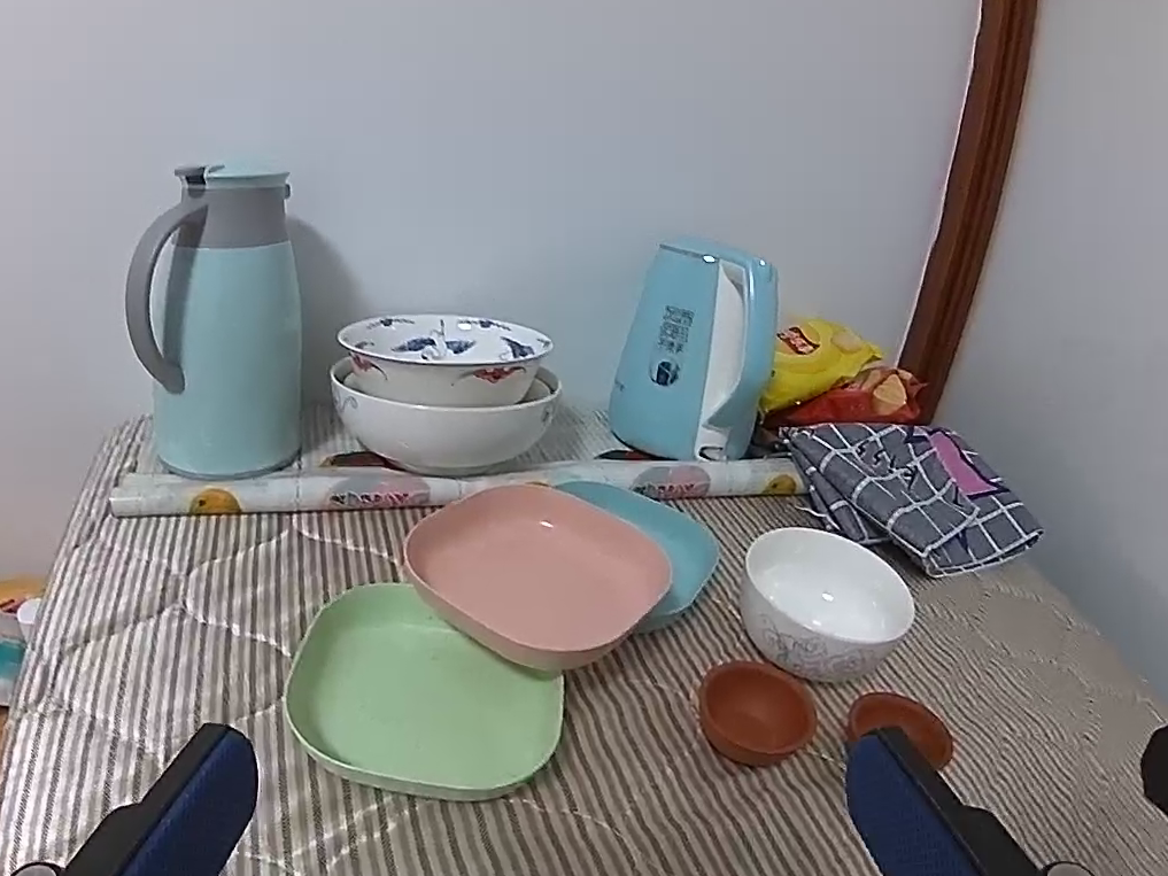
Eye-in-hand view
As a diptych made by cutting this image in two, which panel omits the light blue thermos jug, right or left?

right

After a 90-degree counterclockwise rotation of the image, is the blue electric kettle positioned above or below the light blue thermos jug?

above

